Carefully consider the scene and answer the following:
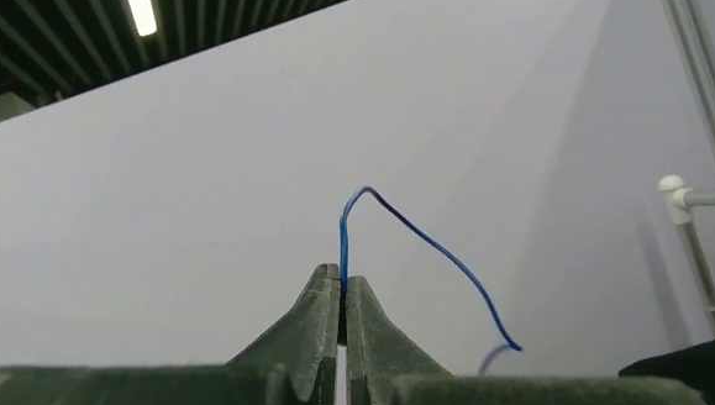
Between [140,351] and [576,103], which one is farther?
[576,103]

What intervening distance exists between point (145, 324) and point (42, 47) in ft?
9.845

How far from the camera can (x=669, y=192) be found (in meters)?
0.699

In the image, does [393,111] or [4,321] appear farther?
[393,111]

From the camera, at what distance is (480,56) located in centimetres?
71.0

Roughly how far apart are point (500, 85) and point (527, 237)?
0.207m

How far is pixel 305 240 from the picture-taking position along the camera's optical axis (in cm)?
63.5

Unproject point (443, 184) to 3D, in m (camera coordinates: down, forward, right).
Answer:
(-0.023, 0.689, 0.110)

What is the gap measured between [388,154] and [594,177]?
1.014ft

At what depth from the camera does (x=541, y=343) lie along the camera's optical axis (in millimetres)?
725

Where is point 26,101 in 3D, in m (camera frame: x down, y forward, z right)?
(-0.659, 3.436, -2.169)

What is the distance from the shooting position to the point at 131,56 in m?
3.580

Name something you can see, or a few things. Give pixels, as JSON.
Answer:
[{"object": "thin blue cable", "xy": [435, 243]}]

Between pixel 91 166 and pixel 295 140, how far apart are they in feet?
0.741

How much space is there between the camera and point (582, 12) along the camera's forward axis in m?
0.757

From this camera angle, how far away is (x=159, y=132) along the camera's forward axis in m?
0.589

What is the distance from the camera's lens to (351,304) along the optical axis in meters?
0.116

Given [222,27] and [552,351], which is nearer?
[552,351]
